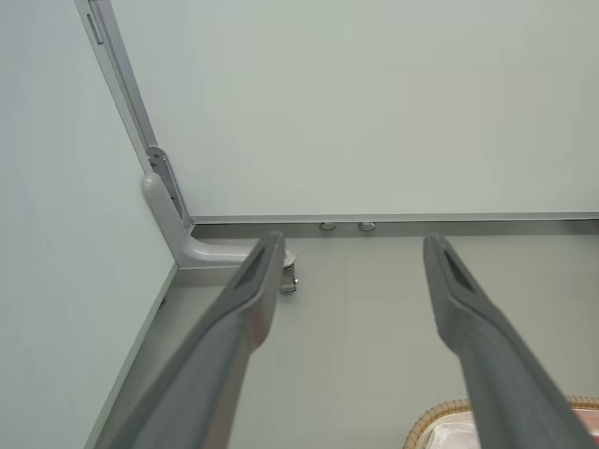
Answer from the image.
| the spot at column 158, row 313 z distance from camera | 0.658 m |
| nearest to cam (the spot at column 291, row 81|the spot at column 337, row 433) | The spot at column 337, row 433 |
| closer to viewer the spot at column 336, row 88 vs the spot at column 480, row 323 | The spot at column 480, row 323 |
| spatial distance the spot at column 337, row 433 to the spot at column 336, row 88 | 0.510 m |
| the spot at column 455, row 225–the spot at column 230, row 44 distance | 0.591 m |
| distance from the spot at column 291, row 81 to the spot at column 480, row 323 | 0.541 m |
